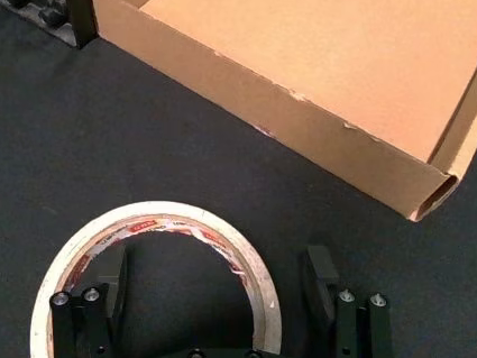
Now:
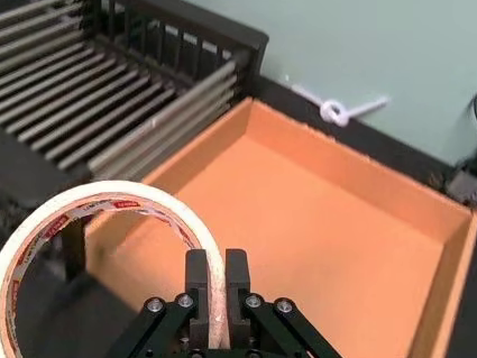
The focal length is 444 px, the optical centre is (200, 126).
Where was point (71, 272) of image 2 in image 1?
[82, 39]
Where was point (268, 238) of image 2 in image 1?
[303, 0]
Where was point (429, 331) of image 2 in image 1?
out of view
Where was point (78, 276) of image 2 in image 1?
[91, 41]
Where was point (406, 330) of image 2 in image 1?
[462, 78]
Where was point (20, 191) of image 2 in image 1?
out of view
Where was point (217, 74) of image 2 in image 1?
out of view
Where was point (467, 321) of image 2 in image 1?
out of view
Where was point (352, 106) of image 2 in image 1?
out of view
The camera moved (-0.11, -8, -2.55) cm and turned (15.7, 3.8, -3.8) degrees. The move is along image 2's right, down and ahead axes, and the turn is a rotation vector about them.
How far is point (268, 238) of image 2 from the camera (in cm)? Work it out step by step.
In image 1: (303, 0)
Lens distortion: small
Without the rotation = (303, 0) rotated by (-15.7, -3.8, 3.8) degrees = (273, 131)
Parallax in y = 131 - 238 = -107 px
Pixels from centre = 131 - 126 = 5 px
Depth = (focal length * move down - pixels from centre * move ahead) / parallax = (444 * (-8) - 5 * (-2.55)) / (-107) = (-3552 - (-12.75)) / (-107) = -3539.25 / (-107) = 33.1 cm
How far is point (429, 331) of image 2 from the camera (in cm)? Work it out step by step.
In image 1: out of view, so can't triangulate
Estimated depth: about 25.9 cm
